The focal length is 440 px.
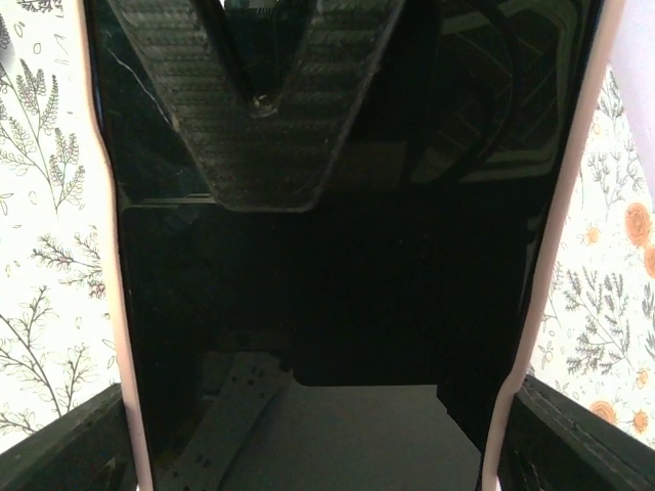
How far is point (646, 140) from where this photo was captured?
411mm

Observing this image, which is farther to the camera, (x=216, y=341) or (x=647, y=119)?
(x=647, y=119)

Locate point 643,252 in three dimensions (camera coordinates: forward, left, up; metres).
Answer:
(0.405, -0.286, -0.006)

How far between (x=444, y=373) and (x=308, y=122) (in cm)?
5.0

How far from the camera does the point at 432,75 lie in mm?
61

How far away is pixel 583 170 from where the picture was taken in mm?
374

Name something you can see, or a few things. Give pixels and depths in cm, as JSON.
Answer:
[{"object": "phone", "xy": [328, 286], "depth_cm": 7.4}]

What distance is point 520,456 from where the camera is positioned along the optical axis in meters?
0.083

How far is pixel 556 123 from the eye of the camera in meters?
0.064

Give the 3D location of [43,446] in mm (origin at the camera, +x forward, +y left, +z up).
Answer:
(65, 44, -31)

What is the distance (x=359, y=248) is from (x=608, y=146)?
0.410 m

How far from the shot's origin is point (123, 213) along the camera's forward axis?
0.070 metres

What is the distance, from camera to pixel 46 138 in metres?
0.199

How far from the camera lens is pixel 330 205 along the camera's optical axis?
0.070 meters

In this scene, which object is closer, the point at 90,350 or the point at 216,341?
the point at 216,341

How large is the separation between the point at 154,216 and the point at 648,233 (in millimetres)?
470

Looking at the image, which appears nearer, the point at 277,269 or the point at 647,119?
the point at 277,269

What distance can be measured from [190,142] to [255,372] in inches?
1.65
